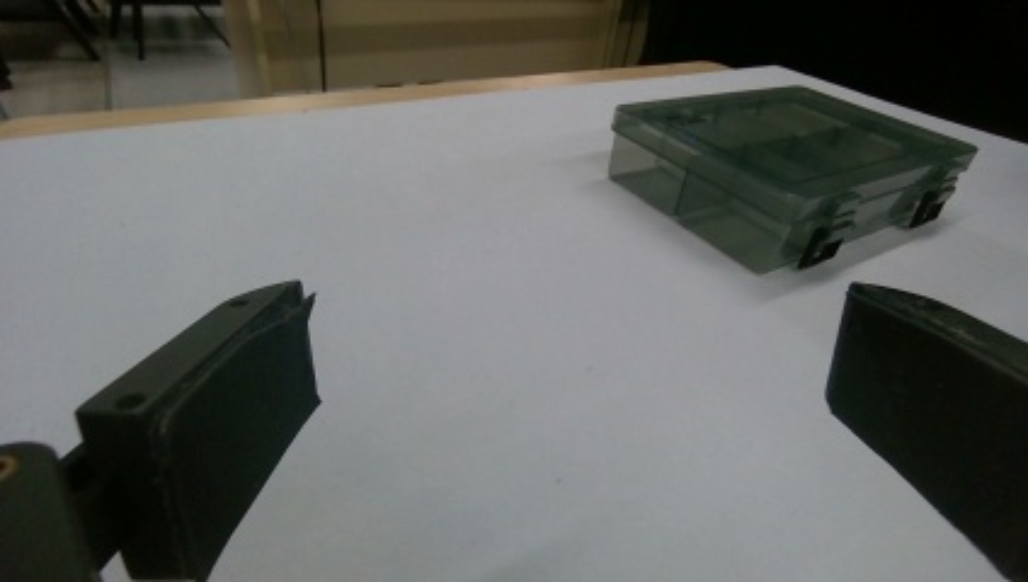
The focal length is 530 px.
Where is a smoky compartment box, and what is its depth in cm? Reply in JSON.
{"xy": [730, 173], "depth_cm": 26.7}
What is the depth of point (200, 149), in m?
0.32
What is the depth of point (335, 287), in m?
0.23
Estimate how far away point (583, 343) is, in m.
0.22
